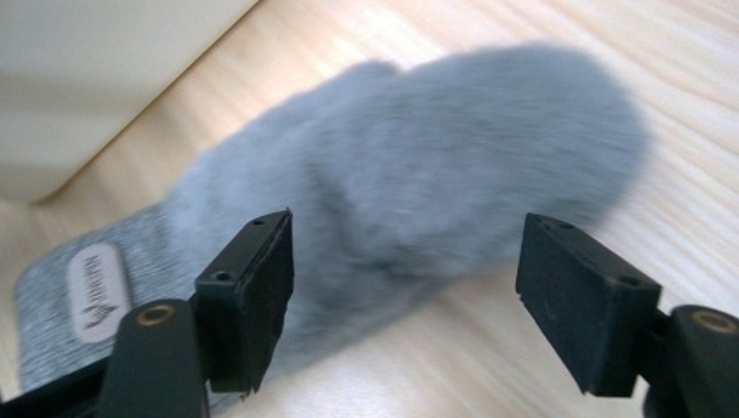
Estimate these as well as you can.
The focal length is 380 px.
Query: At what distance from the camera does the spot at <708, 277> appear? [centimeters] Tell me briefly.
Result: From the lens, the spot at <708, 277> is about 14.7 cm away.
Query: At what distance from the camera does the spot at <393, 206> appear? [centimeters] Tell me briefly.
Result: From the lens, the spot at <393, 206> is about 14.1 cm away.
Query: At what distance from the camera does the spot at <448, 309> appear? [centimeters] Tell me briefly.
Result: From the lens, the spot at <448, 309> is about 16.5 cm away.
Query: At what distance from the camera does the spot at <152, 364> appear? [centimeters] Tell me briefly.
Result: From the lens, the spot at <152, 364> is about 5.3 cm away.
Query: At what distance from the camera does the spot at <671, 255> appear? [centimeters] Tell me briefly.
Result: From the lens, the spot at <671, 255> is about 15.2 cm away.
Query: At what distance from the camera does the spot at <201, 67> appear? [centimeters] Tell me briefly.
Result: From the lens, the spot at <201, 67> is about 23.6 cm away.
